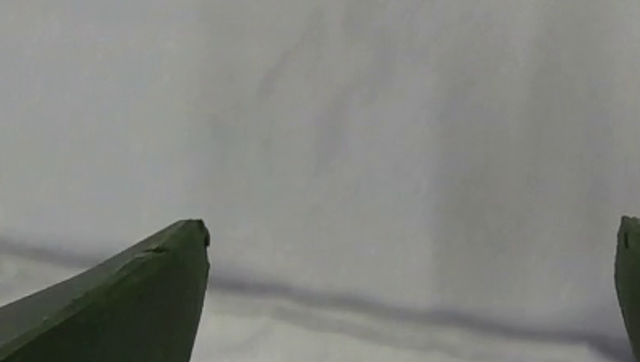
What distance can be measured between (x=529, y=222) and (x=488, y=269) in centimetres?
2.3

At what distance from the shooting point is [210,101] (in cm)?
27.8

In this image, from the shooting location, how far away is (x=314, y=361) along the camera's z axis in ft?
0.897

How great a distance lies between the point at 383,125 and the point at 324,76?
30mm

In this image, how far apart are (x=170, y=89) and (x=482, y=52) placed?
0.400 ft

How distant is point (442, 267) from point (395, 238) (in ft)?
0.068

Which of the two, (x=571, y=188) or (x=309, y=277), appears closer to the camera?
(x=571, y=188)

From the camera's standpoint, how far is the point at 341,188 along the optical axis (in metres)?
0.268

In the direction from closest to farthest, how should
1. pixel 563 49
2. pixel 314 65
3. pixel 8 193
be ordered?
pixel 563 49
pixel 314 65
pixel 8 193

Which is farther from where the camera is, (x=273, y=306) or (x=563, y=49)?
(x=273, y=306)

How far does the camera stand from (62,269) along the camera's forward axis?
11.59 inches

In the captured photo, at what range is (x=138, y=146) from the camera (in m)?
0.286

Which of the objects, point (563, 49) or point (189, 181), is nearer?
point (563, 49)

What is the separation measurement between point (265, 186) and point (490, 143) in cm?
8.8

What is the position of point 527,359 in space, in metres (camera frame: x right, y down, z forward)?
(0.078, 0.067, 0.255)

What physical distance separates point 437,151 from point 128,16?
0.132 metres

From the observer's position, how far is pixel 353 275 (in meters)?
0.269

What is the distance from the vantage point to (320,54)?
0.879 ft

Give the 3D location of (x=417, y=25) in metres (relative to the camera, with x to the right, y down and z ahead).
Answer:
(0.037, -0.059, 0.259)

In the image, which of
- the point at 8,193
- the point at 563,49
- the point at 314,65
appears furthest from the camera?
the point at 8,193

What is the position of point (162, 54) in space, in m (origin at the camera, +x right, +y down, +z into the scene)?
(-0.060, -0.050, 0.282)

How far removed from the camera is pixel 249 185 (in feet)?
0.906

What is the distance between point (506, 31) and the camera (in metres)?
0.252
